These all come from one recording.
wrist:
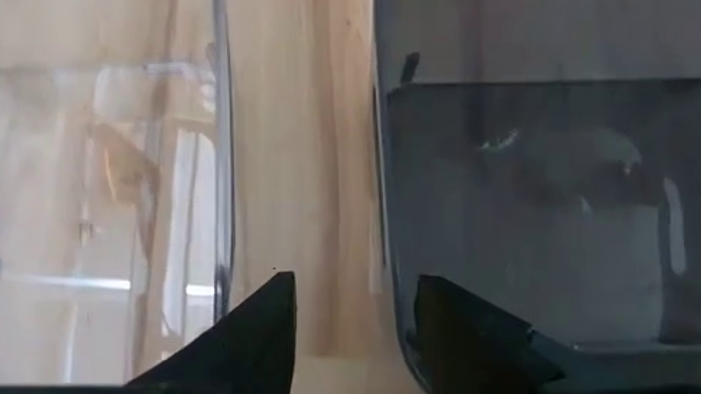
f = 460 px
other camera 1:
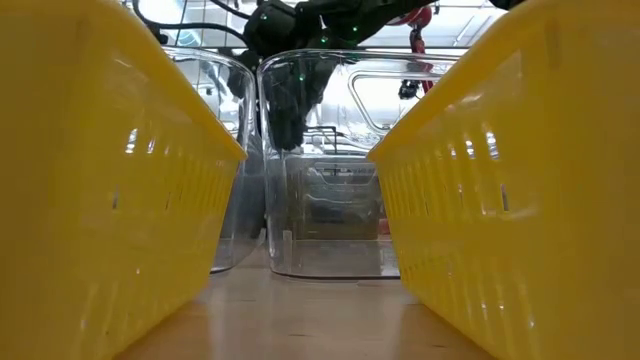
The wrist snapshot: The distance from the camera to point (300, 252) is 19.2cm.
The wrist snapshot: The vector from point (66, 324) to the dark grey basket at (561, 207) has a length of 21.4cm.
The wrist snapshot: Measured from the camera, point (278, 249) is 19.1cm away.
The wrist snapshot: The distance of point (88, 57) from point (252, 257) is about 12.2cm.
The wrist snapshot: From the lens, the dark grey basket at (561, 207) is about 20.5cm away.
